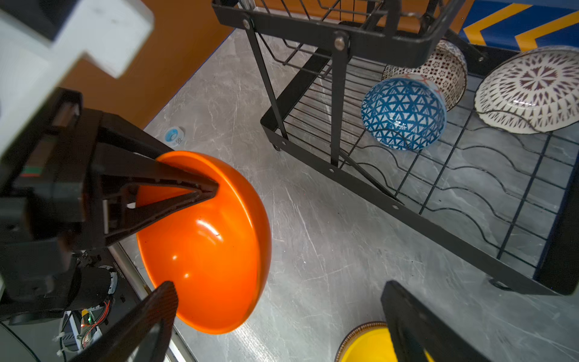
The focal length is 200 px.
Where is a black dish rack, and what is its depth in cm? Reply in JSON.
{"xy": [487, 189], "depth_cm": 29.3}
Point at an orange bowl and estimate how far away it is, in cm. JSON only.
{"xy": [206, 248], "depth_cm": 17.3}
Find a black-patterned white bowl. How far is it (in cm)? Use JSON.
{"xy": [443, 68], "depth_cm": 28.2}
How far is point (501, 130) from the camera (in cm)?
31.6
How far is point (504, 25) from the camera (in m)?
0.38
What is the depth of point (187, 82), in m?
0.59
